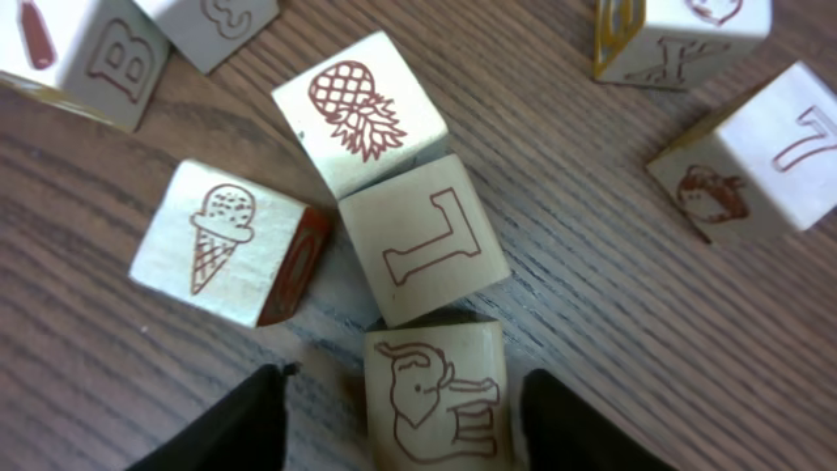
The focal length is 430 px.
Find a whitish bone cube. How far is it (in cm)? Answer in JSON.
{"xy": [361, 115], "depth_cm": 9.5}
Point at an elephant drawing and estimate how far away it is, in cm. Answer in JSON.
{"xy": [442, 427], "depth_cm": 8.6}
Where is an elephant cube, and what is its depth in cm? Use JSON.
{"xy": [437, 393], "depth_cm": 8.7}
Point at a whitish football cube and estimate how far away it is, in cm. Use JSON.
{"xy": [746, 172], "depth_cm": 9.6}
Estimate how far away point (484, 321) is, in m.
0.092
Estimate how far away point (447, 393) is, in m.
0.087
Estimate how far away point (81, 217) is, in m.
0.121
